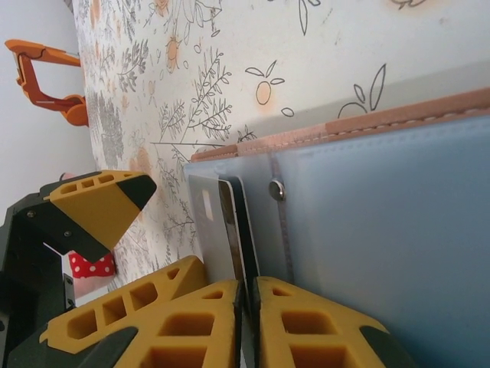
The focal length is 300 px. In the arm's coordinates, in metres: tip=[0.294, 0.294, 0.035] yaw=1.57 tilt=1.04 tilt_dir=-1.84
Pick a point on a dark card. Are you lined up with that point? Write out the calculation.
Dark card: pixel (246, 222)
Going straight down, the gripper lands at: (280, 282)
Gap right in the image ≈ -0.010 m
Gap up in the image ≈ 0.018 m
Image right, in the arm's axes = (cos(yaw), sin(yaw)) = (cos(1.57), sin(1.57)) = (0.001, 1.000)
Image up, in the arm's axes = (-sin(yaw), cos(yaw)) = (-1.000, 0.001)
Move = gap right · image right + gap up · image up = -0.010 · (0.001, 1.000) + 0.018 · (-1.000, 0.001) = (-0.018, -0.010) m
Goal = tip + move = (0.294, 0.294) + (-0.018, -0.010) = (0.276, 0.284) m
Distance to move = √((-0.018)² + (-0.010)²) = 0.021 m
Lined up (within 0.02 m)? 0.021 ≥ 0.02, so no
